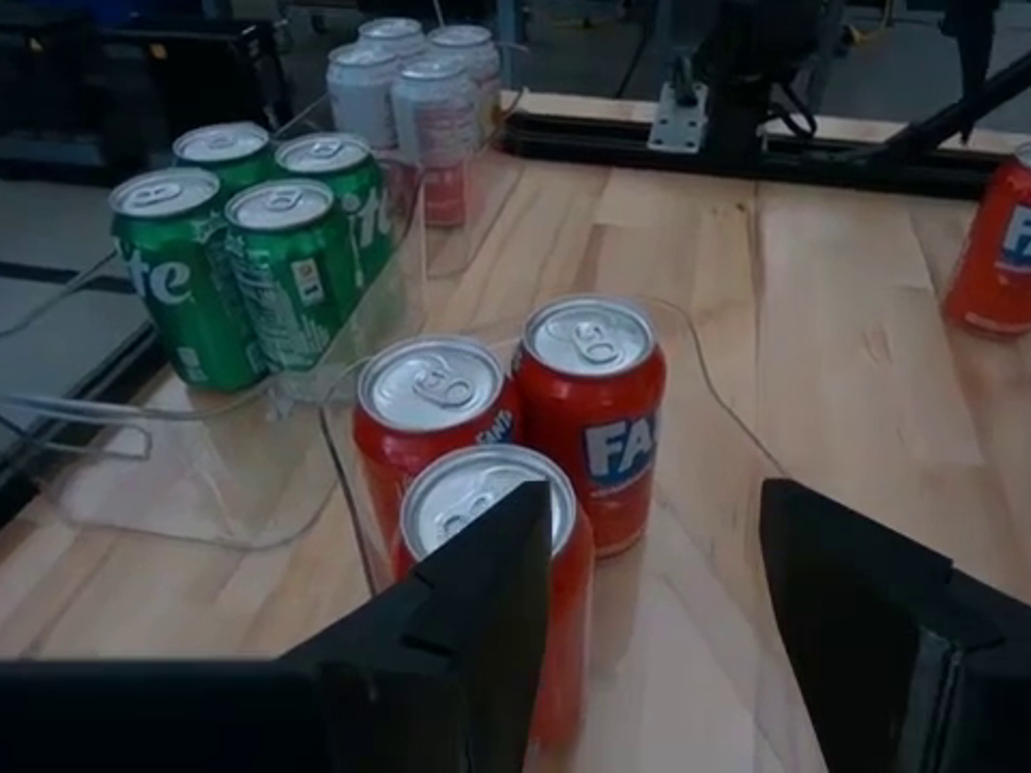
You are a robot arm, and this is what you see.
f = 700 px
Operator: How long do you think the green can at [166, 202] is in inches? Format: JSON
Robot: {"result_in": 5.0}
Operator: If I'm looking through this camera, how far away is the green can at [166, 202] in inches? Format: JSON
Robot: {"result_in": 14.4}
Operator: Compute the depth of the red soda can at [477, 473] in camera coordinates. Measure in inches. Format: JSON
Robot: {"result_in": 8.7}
